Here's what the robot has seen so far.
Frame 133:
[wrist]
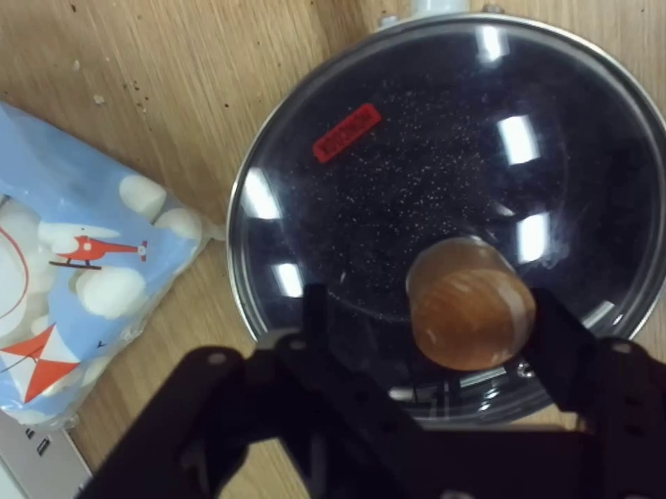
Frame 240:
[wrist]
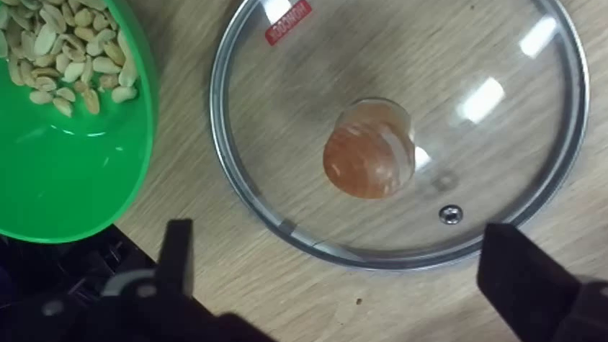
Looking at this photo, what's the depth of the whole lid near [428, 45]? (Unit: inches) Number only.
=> 9.6
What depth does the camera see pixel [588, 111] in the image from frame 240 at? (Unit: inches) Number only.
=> 9.5
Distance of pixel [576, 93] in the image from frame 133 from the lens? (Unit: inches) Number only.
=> 6.5
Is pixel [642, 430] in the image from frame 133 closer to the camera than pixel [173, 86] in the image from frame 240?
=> Yes
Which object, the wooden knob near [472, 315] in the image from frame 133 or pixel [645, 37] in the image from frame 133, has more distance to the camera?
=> pixel [645, 37] in the image from frame 133
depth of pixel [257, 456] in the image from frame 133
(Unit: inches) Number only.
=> 13.5
